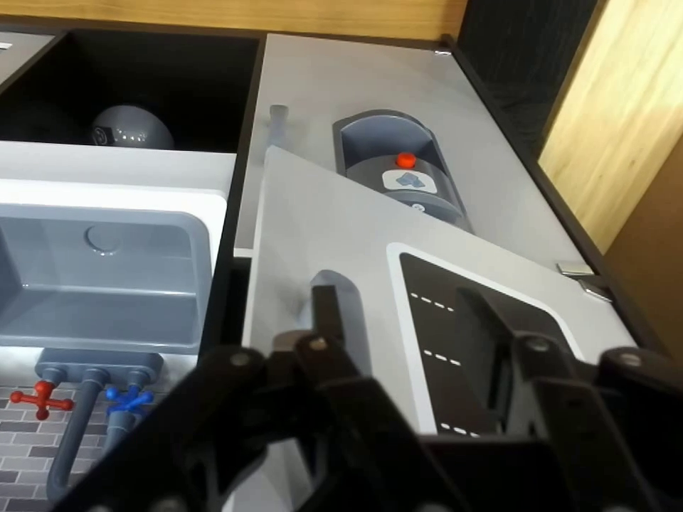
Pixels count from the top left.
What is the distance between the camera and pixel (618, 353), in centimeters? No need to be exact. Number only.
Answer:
13
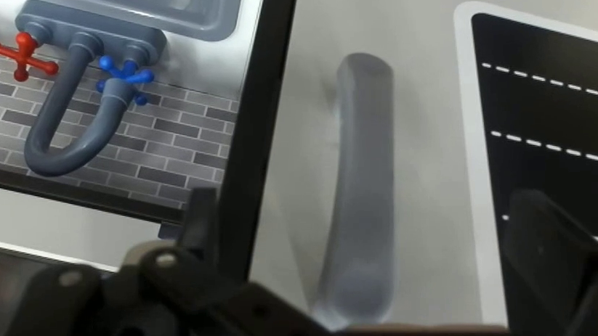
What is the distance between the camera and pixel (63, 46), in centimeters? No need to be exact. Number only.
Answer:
46
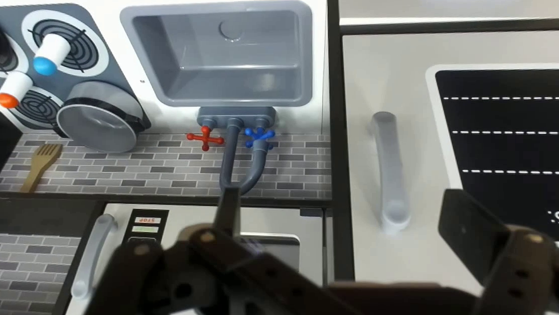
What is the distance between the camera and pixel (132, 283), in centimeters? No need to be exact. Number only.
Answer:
9
